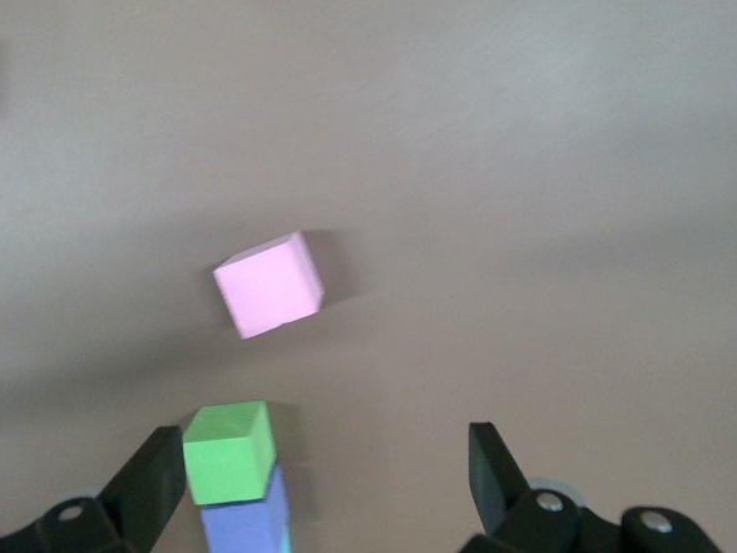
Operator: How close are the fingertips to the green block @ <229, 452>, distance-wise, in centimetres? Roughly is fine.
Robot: About 28cm
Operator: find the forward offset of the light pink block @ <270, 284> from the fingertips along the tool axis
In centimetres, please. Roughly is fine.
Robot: About 21cm
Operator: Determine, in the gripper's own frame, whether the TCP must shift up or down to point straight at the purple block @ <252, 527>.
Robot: Down
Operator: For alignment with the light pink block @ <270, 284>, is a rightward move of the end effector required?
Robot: No
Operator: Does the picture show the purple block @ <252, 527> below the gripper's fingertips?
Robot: Yes
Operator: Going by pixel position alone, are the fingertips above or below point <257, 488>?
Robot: Above
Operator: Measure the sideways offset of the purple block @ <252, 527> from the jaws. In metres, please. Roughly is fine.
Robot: 0.08m to the left
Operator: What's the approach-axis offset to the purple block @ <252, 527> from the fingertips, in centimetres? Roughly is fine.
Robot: About 23cm
